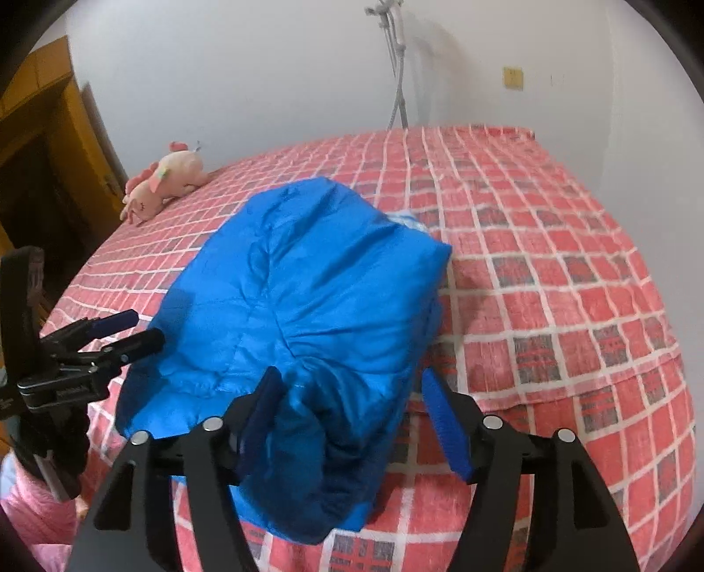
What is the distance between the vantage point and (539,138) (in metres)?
0.799

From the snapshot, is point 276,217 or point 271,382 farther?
point 276,217

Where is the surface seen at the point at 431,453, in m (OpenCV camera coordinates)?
(0.054, 0.105, 0.157)

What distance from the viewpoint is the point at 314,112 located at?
0.943m

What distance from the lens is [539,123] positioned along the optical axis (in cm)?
74.6

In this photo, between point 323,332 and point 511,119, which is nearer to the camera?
point 323,332

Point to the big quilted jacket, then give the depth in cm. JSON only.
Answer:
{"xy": [308, 308], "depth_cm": 14.6}

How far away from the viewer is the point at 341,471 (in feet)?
0.348

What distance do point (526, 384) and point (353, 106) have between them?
3.700 ft

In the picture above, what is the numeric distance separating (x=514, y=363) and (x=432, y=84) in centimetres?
108.3

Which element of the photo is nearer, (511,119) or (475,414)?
(475,414)

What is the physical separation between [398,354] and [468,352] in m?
0.099

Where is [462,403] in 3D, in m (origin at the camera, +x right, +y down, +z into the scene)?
(0.037, 0.035, 0.082)

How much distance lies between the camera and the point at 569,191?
328 millimetres

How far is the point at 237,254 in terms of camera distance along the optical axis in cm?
18.4

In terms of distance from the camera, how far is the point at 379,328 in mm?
134

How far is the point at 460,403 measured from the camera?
0.081 meters

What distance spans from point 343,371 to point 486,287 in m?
0.180
